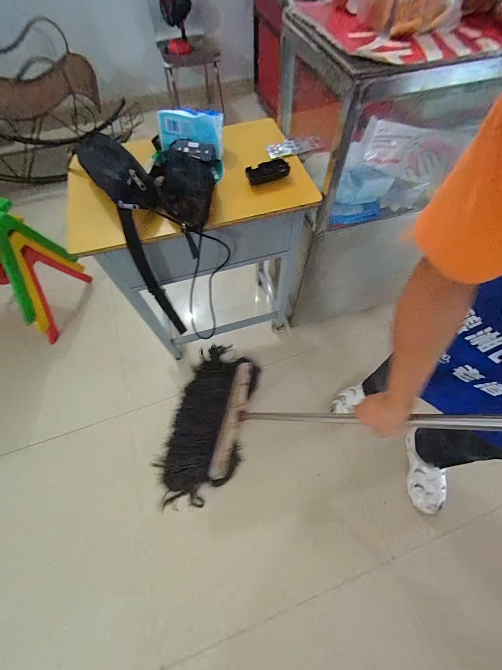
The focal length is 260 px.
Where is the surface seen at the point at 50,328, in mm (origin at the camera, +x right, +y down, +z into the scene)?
(-967, -30, 1236)

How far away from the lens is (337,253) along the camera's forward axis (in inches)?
32.88

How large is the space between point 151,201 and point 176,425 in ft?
2.773

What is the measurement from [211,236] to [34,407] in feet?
4.082

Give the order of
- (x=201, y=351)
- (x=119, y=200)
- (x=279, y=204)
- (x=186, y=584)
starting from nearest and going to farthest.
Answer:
(x=119, y=200) < (x=279, y=204) < (x=186, y=584) < (x=201, y=351)

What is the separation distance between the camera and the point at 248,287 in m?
1.327

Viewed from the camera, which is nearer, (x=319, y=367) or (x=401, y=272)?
(x=401, y=272)

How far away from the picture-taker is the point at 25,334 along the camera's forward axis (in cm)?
125.4

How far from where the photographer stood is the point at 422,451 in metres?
0.924

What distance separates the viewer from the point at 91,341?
1.359 m

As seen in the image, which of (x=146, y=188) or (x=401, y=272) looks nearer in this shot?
(x=146, y=188)

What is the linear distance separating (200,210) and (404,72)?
427 millimetres

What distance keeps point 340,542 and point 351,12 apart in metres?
1.428

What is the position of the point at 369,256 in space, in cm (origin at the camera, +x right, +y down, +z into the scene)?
(41.0, -27.0, 88.5)

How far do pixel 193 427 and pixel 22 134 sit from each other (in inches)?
99.99

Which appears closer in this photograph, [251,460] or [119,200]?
[119,200]

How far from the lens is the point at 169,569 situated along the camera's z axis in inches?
34.73

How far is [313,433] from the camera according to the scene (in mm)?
1014

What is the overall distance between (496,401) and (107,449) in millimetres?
1256

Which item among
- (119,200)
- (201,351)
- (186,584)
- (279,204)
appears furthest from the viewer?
(201,351)

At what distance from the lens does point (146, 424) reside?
3.508ft

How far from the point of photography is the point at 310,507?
94.6 cm

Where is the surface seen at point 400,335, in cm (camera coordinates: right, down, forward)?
(25.6, 0.0, 44.0)
